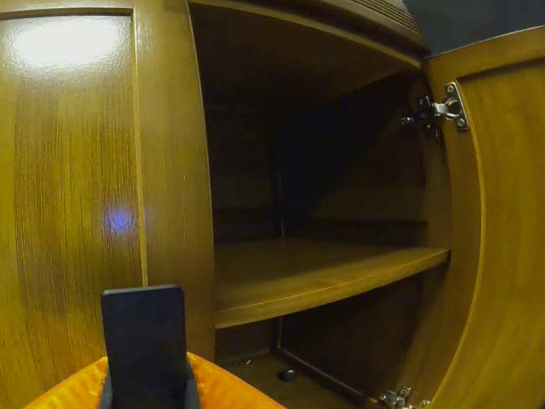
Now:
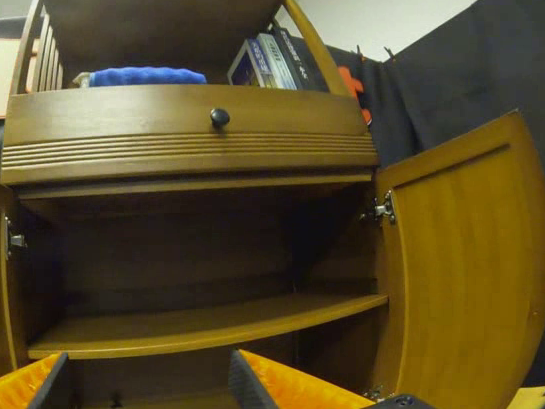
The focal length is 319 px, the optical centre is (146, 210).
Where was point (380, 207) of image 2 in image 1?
[439, 106]
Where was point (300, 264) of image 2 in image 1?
[295, 200]
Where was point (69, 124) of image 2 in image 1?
out of view
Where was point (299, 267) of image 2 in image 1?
[293, 205]
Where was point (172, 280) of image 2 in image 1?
hidden
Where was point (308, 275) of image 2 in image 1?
[307, 216]
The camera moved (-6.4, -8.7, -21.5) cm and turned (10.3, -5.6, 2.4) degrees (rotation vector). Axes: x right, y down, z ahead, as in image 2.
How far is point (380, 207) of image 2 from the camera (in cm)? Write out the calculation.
Match in image 1: (439, 106)
Lens distortion: too large to triangulate
Estimated depth ≈ 40.3 cm
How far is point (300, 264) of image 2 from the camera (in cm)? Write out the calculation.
Match in image 1: (295, 200)
Lens distortion: too large to triangulate
Estimated depth ≈ 67.8 cm
